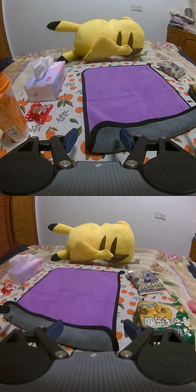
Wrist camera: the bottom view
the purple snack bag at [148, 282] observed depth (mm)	353
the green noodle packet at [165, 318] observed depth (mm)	207
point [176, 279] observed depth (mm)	469
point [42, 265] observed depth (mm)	472
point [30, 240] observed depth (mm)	1492
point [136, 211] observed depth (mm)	1168
